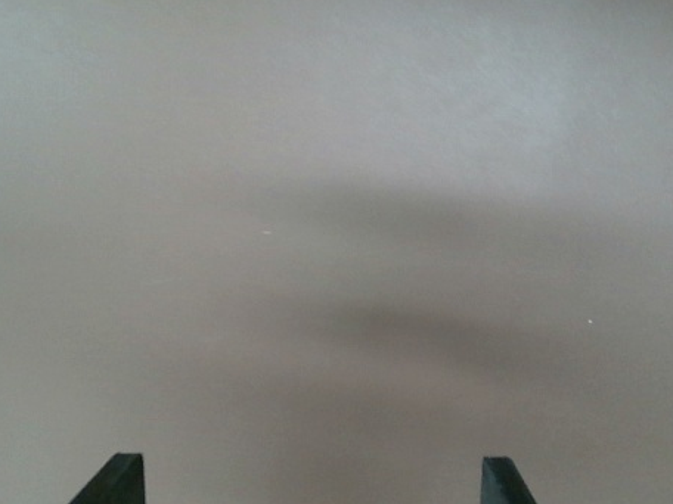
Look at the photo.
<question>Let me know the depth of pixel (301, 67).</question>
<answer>~17.8 inches</answer>
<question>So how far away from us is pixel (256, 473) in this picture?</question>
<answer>~21.3 inches</answer>
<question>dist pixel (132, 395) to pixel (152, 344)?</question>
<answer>~2.4 inches</answer>
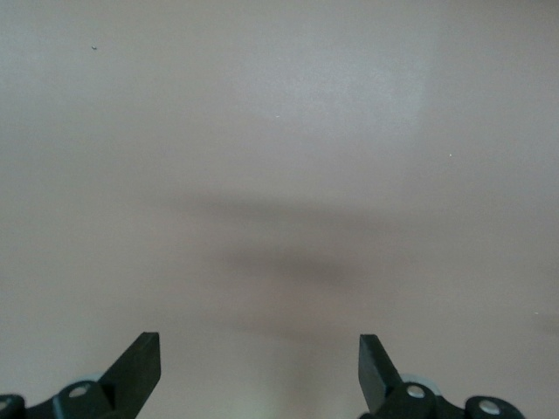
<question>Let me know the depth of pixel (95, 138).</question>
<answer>~22.0 inches</answer>
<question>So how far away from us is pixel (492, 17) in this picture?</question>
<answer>~18.4 inches</answer>
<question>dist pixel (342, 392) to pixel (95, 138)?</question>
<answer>~24.8 inches</answer>
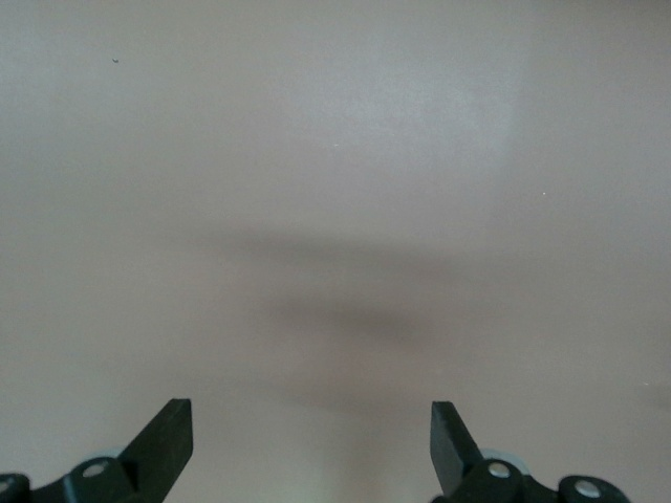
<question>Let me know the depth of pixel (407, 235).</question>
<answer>~21.3 inches</answer>
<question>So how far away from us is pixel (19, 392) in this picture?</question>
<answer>~25.9 inches</answer>
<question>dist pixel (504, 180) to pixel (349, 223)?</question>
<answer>~8.1 inches</answer>
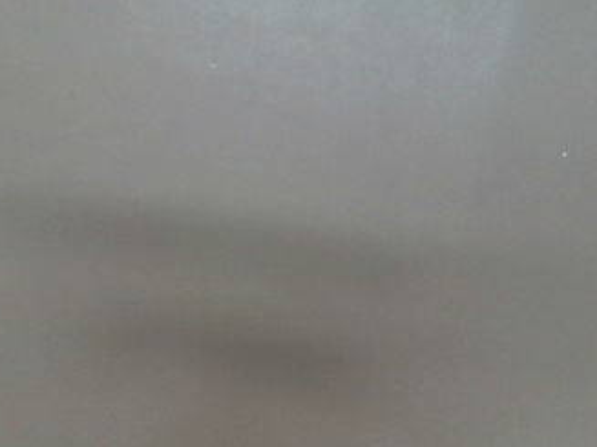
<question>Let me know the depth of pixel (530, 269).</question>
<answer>~22.3 inches</answer>
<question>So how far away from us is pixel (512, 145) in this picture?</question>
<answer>~21.5 inches</answer>
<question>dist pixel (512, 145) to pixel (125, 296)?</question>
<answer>~12.7 inches</answer>
